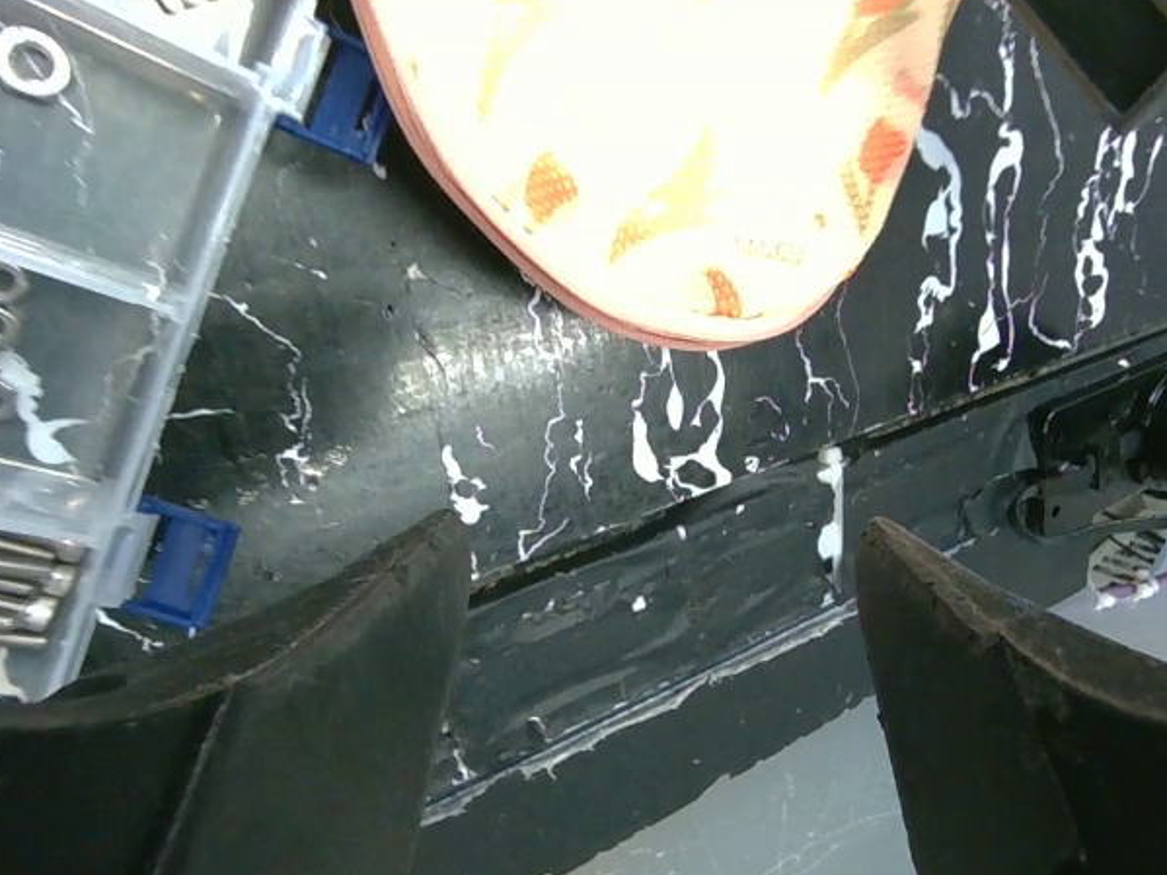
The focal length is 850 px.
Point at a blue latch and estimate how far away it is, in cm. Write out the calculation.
Pixel: (197, 538)
Edge pixels: (155, 620), (192, 511)
Span in the image = √((192 - 155)² + (620 - 511)²) = 115 px
True span ≈ 2.7 cm
Distance = focal length · true span / span in the image = 850 · 2.7 / 115 = 20.0 cm
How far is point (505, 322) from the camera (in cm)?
25.5
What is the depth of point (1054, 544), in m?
0.439
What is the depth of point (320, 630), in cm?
9.3
